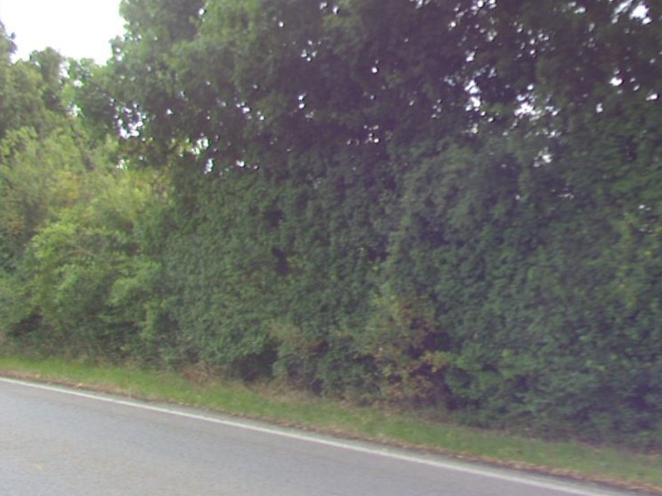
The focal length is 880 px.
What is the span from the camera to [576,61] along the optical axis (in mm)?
8320

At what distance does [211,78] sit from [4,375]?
550 centimetres

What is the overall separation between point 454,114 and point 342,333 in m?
3.08

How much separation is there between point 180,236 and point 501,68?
6.03 m

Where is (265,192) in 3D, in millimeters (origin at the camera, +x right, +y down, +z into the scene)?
(-850, -733, 12192)

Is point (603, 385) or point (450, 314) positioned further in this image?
point (450, 314)

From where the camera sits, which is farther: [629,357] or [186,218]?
[186,218]

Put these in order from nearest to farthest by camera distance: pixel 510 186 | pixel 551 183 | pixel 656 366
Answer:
1. pixel 656 366
2. pixel 551 183
3. pixel 510 186

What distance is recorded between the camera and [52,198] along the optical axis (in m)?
17.4

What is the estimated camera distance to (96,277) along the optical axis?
15.6 m

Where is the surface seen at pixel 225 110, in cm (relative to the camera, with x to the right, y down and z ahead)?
(-140, -182, 1237)

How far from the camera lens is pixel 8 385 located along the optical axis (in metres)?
13.0

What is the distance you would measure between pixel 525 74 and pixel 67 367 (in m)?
8.56

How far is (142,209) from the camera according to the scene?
15136 mm

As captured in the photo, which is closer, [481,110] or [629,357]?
[629,357]

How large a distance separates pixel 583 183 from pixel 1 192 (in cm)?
1276

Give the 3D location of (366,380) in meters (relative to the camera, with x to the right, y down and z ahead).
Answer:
(0.46, 1.58, 10.90)

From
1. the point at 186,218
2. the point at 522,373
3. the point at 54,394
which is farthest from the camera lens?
the point at 186,218

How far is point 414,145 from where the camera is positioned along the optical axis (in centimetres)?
988

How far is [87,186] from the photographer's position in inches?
642

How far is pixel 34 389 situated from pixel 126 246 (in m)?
3.47

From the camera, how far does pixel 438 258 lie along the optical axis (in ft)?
32.9

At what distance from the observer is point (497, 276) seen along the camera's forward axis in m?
9.28
